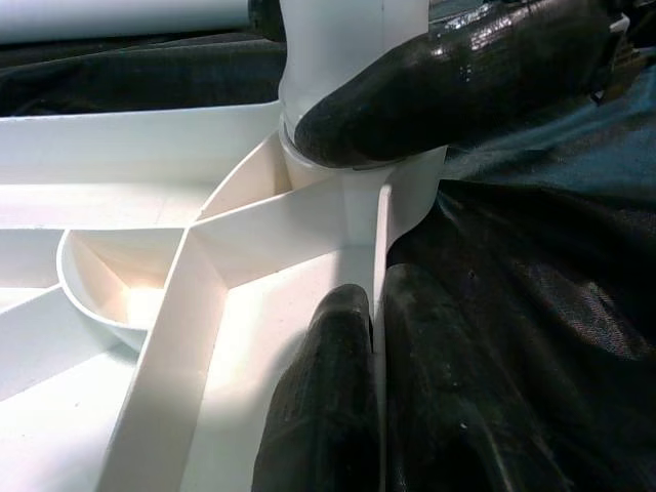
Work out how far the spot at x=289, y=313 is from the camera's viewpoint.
13.4 centimeters.
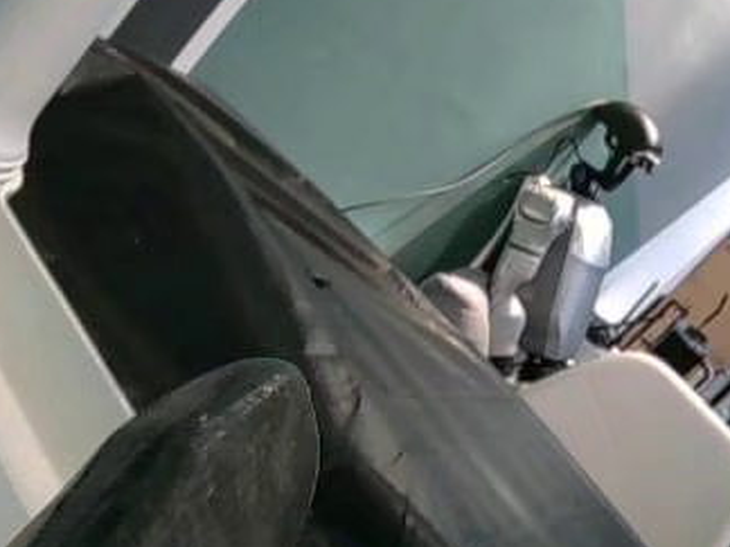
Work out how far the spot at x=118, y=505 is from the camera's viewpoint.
7.1 centimeters.
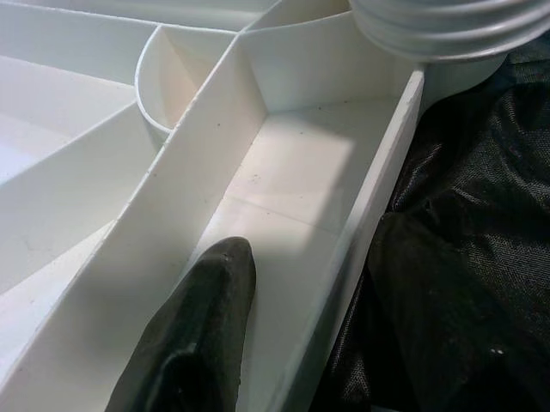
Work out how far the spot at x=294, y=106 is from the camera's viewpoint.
14.6 centimeters.
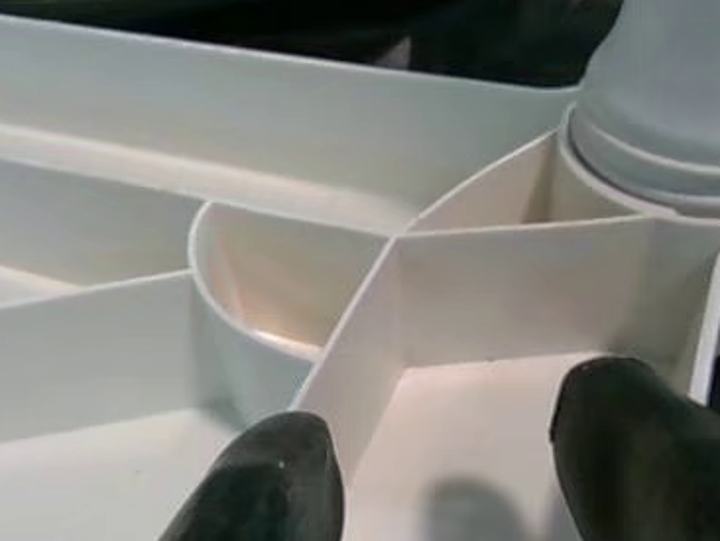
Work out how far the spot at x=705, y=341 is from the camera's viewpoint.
13.0 centimeters.
